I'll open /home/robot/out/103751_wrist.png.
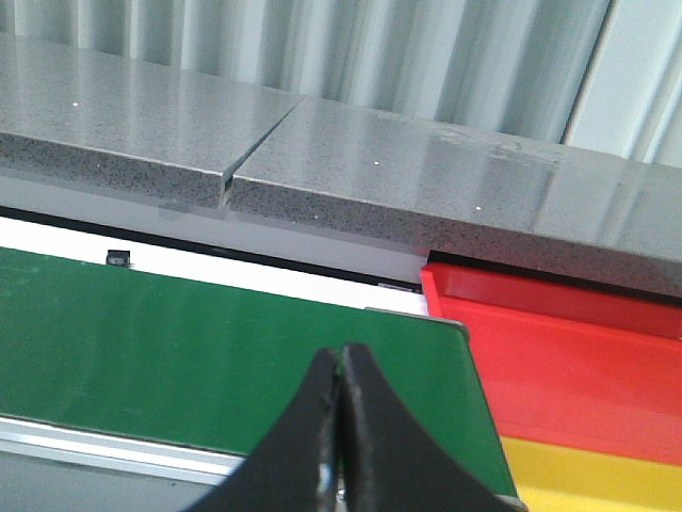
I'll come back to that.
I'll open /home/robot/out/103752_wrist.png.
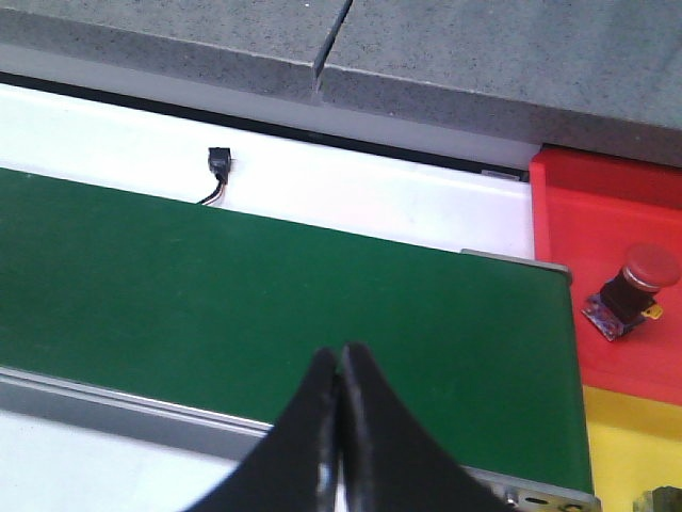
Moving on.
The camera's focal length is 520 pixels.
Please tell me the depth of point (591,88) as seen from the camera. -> It's about 18.8 inches away.
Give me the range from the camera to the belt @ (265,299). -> Close to 13.3 inches.
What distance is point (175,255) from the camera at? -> Around 14.0 inches.
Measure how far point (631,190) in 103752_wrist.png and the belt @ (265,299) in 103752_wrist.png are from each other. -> Roughly 14.9 inches in a straight line.
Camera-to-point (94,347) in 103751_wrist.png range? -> Around 11.6 inches.
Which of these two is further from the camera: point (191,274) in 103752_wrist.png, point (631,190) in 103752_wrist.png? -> Point (631,190) in 103752_wrist.png is farther.
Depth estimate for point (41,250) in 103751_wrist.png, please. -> About 20.3 inches from the camera.
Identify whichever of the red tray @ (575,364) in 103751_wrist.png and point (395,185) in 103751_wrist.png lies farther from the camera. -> Point (395,185) in 103751_wrist.png sits farther back.
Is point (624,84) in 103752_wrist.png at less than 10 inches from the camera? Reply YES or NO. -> NO
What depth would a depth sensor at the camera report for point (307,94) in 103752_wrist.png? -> I'd say 19.6 inches.
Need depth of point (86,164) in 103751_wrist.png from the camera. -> Around 20.6 inches.
